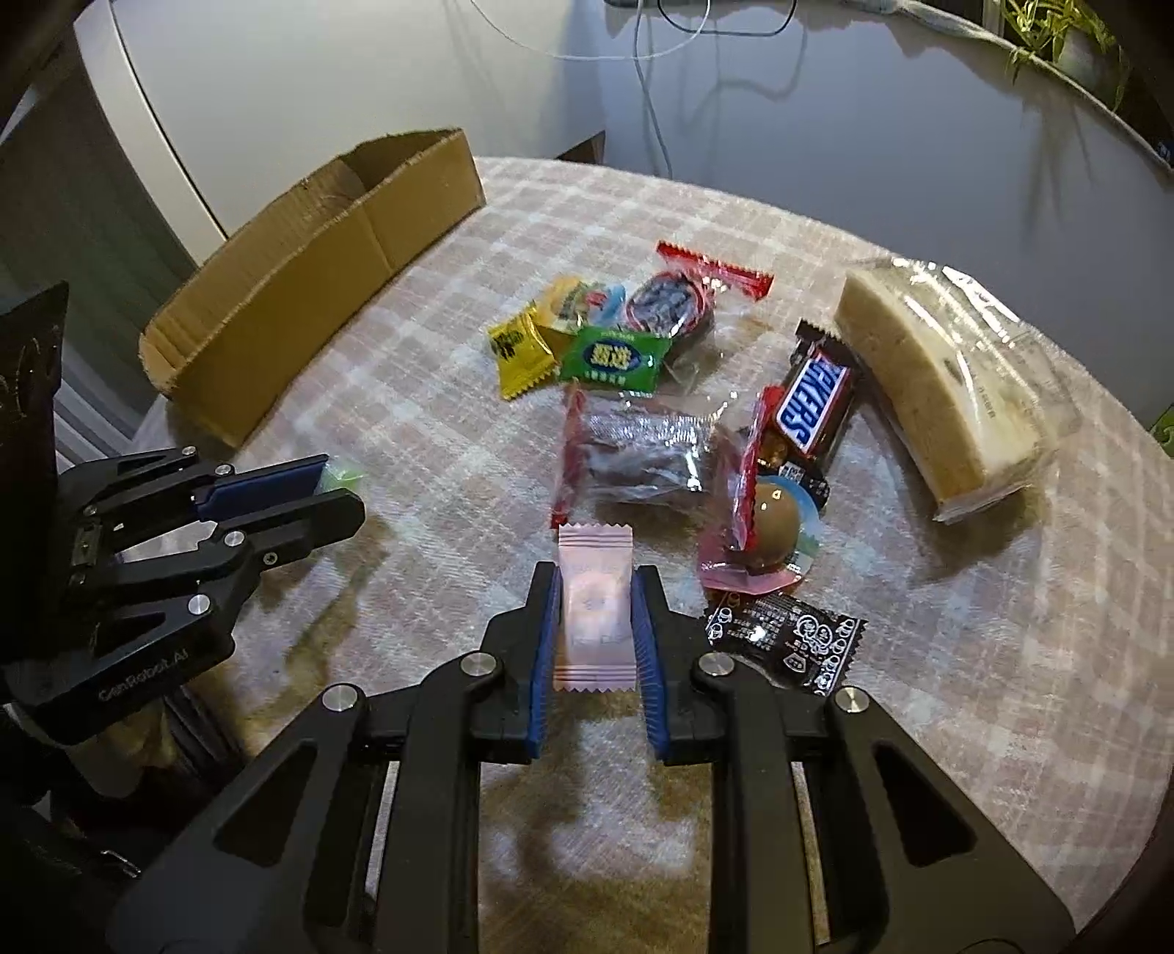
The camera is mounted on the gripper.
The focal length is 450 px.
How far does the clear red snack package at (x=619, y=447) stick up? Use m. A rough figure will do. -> 0.03 m
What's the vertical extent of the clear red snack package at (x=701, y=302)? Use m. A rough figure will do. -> 0.03 m
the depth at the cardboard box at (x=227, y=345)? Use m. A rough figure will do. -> 0.17 m
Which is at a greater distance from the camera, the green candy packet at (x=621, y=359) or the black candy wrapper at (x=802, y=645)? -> The green candy packet
